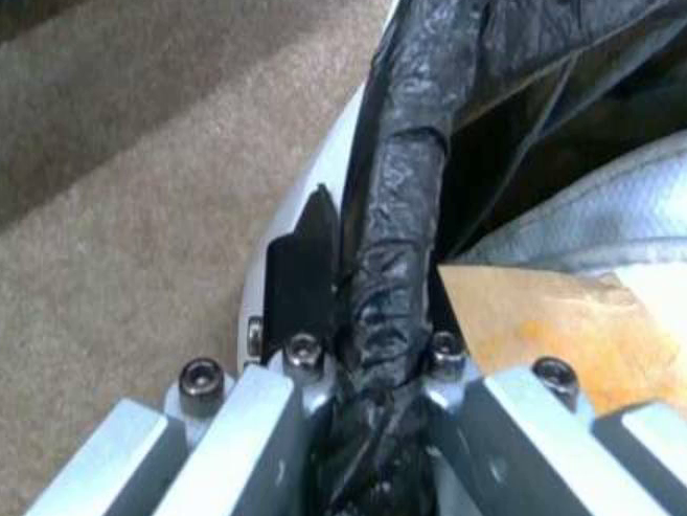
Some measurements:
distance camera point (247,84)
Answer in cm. Roughly 46.9cm from the viewpoint.
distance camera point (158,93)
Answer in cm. Roughly 43.5cm from the viewpoint.
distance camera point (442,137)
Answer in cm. Roughly 11.2cm from the viewpoint.
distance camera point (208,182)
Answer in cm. Roughly 42.7cm from the viewpoint.
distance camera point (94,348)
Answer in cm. Roughly 36.0cm from the viewpoint.
